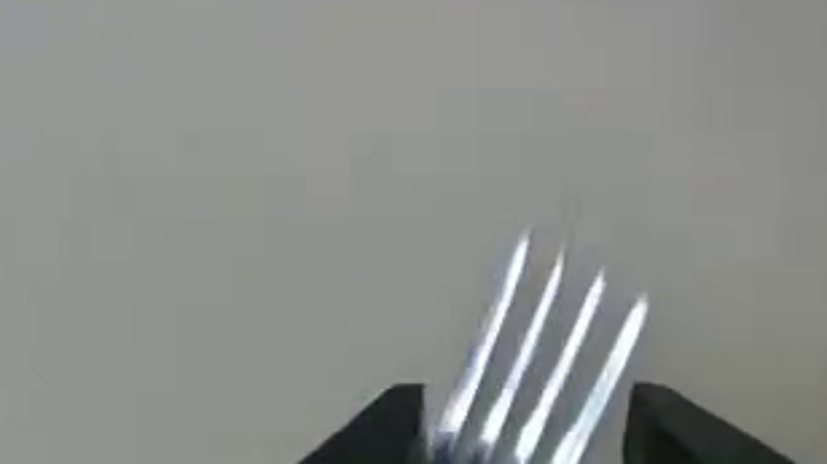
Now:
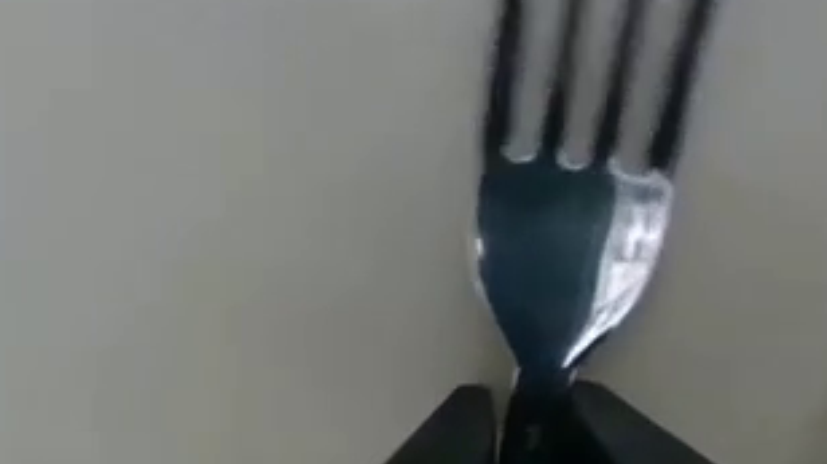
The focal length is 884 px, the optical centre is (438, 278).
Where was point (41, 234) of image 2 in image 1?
[196, 426]
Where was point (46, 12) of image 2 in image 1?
[232, 293]
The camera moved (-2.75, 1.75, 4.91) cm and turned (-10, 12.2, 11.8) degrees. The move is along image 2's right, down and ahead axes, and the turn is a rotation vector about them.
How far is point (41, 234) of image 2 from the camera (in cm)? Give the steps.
Match in image 1: (196, 426)
Lens distortion: small
With the camera's turn undone = (196, 426) rotated by (10, -12.2, -11.8) degrees = (9, 346)
Shift in y = 346 − 234 = 112 px
Pixels from centre = 346 − 278 = 68 px
Depth = (focal length × move down − pixels from centre × move ahead) / shift = (884 × 1.75 − 68 × 4.91) / 112 = (1547 − 333.88) / 112 = 1213.12 / 112 = 10.8 cm
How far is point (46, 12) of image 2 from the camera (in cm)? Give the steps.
Match in image 1: (232, 293)
Lens distortion: small
With the camera's turn undone = (232, 293) rotated by (10, -12.2, -11.8) degrees = (10, 200)
Shift in y = 200 − 12 = 188 px
Pixels from centre = 200 − 278 = -78 px
Depth = (focal length × move down − pixels from centre × move ahead) / shift = (884 × 1.75 − (-78) × 4.91) / 188 = (1547 − (-382.98)) / 188 = 1929.98 / 188 = 10.3 cm
